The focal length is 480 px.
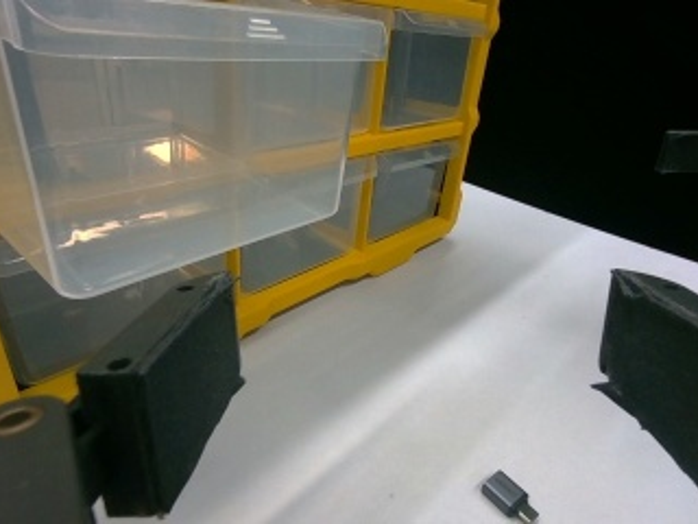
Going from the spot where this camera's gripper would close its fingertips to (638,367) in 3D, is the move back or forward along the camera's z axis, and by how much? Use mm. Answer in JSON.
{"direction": "back", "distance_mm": 38}

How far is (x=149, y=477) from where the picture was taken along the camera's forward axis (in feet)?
0.218

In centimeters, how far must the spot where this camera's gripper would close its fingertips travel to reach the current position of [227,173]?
8.3

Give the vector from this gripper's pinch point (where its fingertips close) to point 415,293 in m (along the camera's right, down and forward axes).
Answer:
(0.037, 0.019, 0.277)

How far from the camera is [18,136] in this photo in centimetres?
11.9

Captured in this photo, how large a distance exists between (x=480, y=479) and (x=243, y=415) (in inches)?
5.12

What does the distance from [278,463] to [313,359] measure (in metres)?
0.081

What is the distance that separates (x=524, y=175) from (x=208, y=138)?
3.759 feet

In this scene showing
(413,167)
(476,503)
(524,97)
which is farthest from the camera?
(524,97)

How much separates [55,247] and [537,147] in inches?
45.90

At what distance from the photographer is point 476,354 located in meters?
0.326

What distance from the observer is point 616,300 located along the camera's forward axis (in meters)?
0.081

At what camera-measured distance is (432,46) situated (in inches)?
14.05

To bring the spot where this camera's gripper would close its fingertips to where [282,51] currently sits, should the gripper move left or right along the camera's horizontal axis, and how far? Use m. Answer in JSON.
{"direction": "left", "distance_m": 0.037}

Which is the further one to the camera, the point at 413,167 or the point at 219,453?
the point at 413,167

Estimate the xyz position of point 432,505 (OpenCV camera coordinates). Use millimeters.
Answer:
(40, 116, 223)

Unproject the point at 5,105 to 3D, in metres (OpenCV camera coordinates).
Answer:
(-0.082, -0.037, 0.119)

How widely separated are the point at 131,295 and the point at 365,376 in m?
0.141

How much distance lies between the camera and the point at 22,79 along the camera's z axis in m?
0.113

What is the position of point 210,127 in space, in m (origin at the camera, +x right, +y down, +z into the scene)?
(-0.042, -0.041, 0.147)

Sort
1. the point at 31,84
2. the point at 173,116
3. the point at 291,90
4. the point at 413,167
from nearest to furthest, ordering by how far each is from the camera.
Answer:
the point at 31,84
the point at 173,116
the point at 291,90
the point at 413,167

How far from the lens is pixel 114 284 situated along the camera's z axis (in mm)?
148

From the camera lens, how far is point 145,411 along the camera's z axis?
64 mm

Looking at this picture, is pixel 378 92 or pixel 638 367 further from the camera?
pixel 378 92

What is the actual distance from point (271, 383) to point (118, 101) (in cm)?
19.5

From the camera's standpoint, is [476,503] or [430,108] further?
[430,108]

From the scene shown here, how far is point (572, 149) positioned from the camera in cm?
107.0
